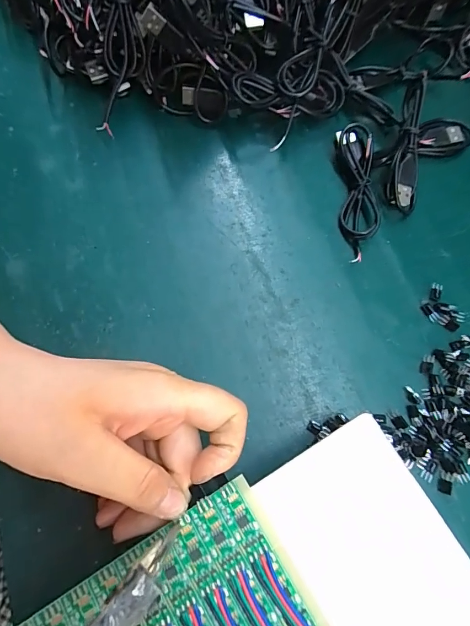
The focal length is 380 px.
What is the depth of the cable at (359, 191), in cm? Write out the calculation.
Endpoints: (349, 124), (360, 261)
Physical size ≈ 9.2 cm
Apparent size = sqrt((360 - 349)^2 + (261 - 124)^2) = 137 px
Distance from the camera = focal length * physical size / apparent size = 380 * 9.2 / 137 = 25.5 cm
